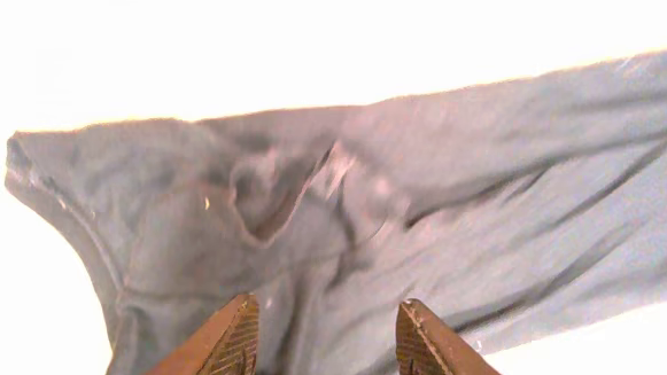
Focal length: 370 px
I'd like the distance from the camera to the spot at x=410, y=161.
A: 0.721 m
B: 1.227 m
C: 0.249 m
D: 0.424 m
C: 0.249 m
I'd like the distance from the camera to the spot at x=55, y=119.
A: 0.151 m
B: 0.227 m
B: 0.227 m
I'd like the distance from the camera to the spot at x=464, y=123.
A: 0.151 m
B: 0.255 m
B: 0.255 m
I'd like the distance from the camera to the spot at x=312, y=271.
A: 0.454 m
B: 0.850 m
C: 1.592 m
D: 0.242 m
D: 0.242 m
